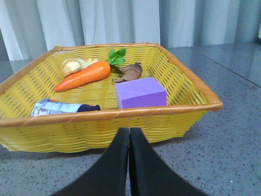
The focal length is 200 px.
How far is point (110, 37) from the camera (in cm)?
71.5
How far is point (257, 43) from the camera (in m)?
0.768
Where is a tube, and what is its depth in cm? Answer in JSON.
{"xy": [61, 107], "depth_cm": 26.4}
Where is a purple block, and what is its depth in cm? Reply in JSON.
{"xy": [140, 93], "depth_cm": 26.2}
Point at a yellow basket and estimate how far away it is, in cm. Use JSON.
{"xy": [102, 123], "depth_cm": 21.9}
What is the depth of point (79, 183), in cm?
6.2
